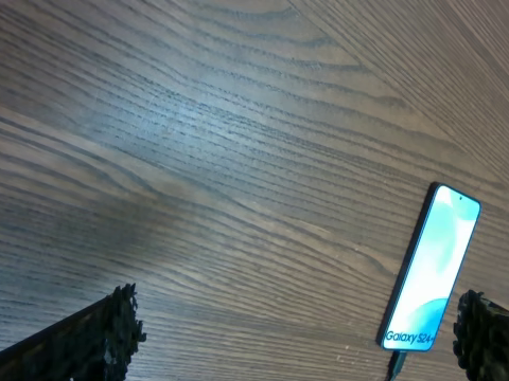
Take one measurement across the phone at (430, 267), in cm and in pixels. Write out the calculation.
Real span ≈ 15.6 cm
Edges: (400, 351), (458, 191)
Apparent span = √((458 - 400)² + (351 - 191)²) = 170 px
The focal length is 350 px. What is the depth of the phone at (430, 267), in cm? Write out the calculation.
Depth = focal length · real span / apparent span = 350 · 15.6 / 170 = 32.1 cm
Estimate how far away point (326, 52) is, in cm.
22.9
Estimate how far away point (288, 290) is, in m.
0.248
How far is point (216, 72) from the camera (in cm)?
19.5
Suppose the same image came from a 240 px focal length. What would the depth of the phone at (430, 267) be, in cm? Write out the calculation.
Depth = focal length · real span / apparent span = 240 · 15.6 / 170 = 22.0 cm
